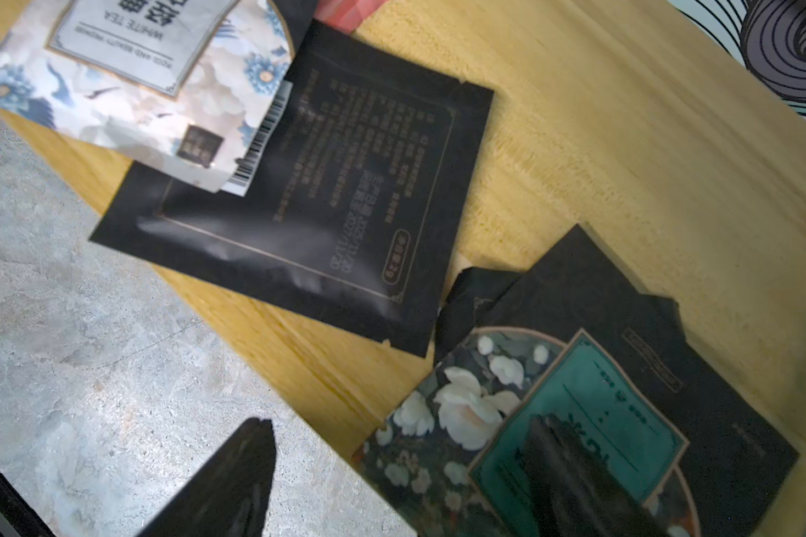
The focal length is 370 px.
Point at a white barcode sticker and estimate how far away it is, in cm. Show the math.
Position in the image: (242, 178)
Edge pixels: (232, 193), (292, 85)
Size in the image = sqrt((292 - 232)^2 + (193 - 85)^2) = 124 px
Real size: about 3.5 cm
Distance from the camera = focal length * real size / size in the image = 370 * 3.5 / 124 = 10.4 cm
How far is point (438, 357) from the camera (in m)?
0.100
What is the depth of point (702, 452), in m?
0.106
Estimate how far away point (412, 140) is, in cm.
11.4
